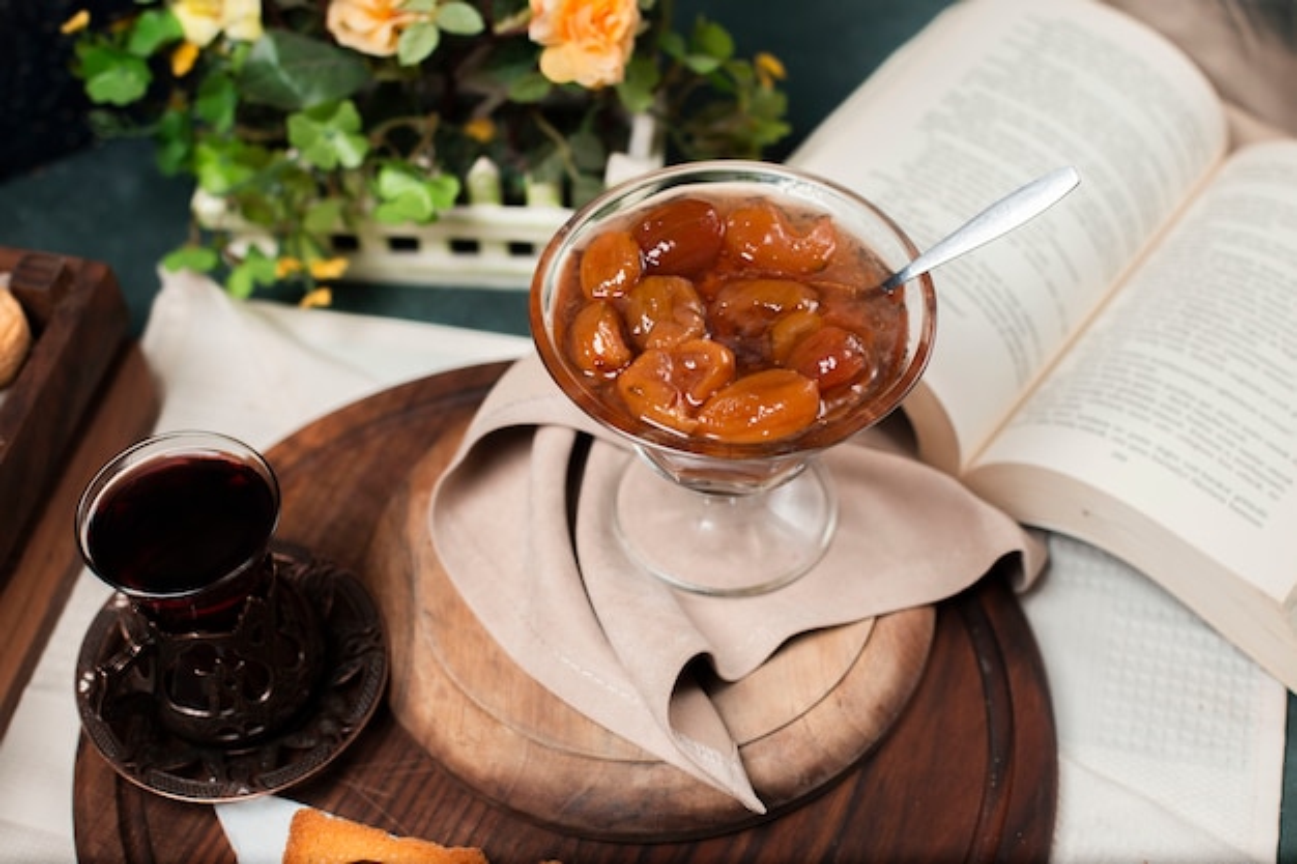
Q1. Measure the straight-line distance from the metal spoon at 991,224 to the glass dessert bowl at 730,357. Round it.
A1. About 10 centimetres.

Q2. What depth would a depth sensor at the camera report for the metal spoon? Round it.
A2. About 68 centimetres.

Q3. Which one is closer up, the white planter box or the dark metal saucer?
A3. The dark metal saucer.

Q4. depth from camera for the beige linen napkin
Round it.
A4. About 70 centimetres.

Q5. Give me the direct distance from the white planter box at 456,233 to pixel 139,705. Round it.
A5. About 26 centimetres.

